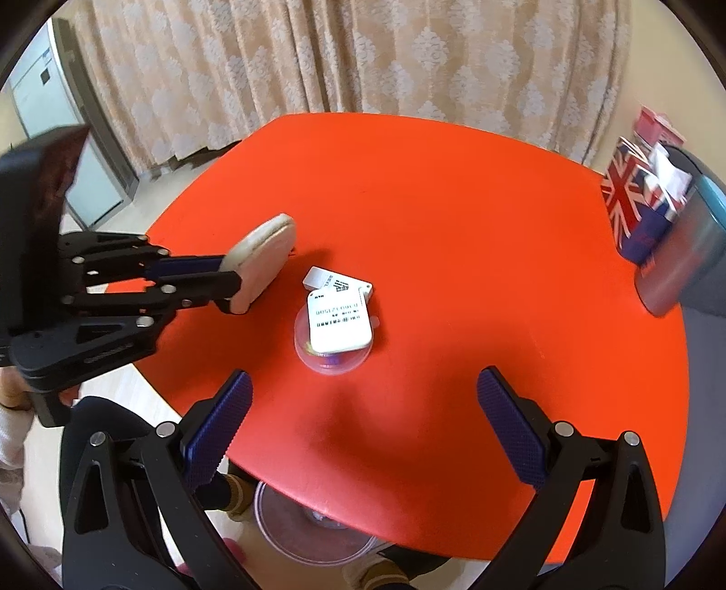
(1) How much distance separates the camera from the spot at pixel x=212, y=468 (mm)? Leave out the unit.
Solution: 68
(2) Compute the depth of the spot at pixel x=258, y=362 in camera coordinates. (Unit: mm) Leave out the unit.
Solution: 206
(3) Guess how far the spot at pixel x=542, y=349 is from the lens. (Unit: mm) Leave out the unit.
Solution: 186
